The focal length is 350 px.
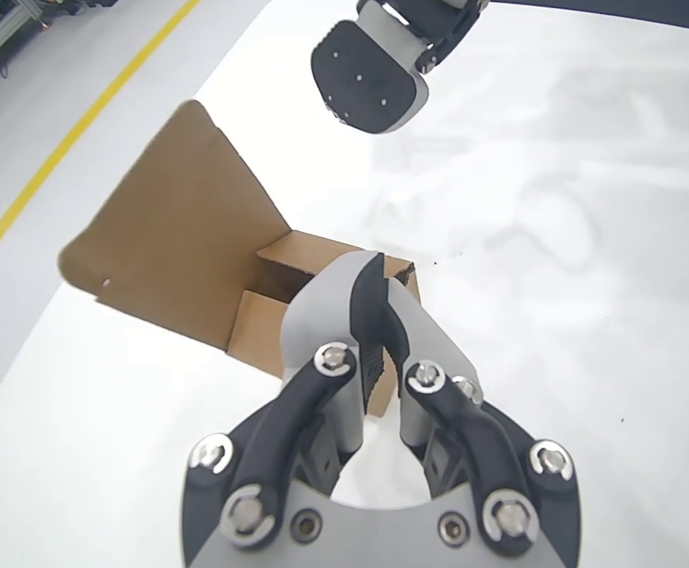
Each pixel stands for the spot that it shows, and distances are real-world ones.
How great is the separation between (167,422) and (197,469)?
0.775 feet

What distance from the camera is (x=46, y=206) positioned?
149.8 cm

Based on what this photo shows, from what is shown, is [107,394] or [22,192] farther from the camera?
[22,192]

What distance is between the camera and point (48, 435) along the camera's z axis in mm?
298

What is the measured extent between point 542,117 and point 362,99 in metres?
0.215

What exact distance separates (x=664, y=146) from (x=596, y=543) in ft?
0.996

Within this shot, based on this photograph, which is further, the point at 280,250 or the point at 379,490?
the point at 379,490

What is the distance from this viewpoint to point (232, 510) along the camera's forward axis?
6.3 centimetres

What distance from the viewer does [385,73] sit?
170 mm

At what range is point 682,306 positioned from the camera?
8.16 inches

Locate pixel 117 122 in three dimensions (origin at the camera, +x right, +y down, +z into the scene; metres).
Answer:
(-1.025, -0.728, 1.612)

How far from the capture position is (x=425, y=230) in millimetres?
281

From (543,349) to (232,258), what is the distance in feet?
0.665

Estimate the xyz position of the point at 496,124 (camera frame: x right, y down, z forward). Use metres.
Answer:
(0.140, -0.148, 0.305)

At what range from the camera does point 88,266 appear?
0.371 ft

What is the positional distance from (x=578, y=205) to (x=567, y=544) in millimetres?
267

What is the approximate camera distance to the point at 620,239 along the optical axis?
23.6 cm

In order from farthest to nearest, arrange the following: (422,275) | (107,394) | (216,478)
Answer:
(107,394), (422,275), (216,478)

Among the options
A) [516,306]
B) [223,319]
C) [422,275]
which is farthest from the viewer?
[422,275]

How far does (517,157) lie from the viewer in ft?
0.939

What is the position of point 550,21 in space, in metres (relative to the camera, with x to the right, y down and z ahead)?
(0.221, -0.285, 0.341)

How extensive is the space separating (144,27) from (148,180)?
98.48 inches

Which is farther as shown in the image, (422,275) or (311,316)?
(422,275)
